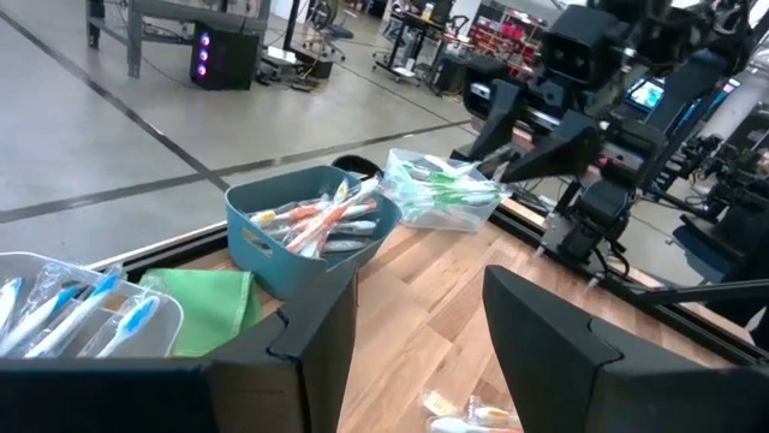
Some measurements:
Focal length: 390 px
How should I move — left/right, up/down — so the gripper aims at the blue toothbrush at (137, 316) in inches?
Roughly 7.0 inches to the left and 3.7 inches down.
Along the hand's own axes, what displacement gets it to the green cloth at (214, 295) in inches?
Looks like 7.0 inches to the left, 5.5 inches down and 9.0 inches forward.
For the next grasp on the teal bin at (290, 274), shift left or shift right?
Left for the teal bin at (290, 274).
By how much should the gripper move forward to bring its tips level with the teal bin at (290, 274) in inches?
10.2 inches ahead.
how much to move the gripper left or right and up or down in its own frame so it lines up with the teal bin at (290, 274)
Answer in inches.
To line the gripper up with the teal bin at (290, 274) in its own frame, it should move 4.3 inches to the left and 5.3 inches down.
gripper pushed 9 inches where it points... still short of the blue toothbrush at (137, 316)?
no
